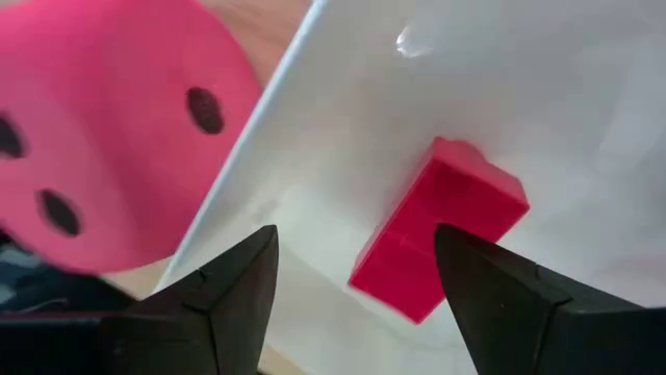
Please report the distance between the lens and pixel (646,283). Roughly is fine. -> Around 130 mm.
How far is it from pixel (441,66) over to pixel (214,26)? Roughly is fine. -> They're about 87 mm apart.
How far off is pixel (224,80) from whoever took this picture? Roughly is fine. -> That's 129 mm.
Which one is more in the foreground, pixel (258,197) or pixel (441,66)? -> Pixel (441,66), it seems.
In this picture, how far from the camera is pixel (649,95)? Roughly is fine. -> It's 107 mm away.
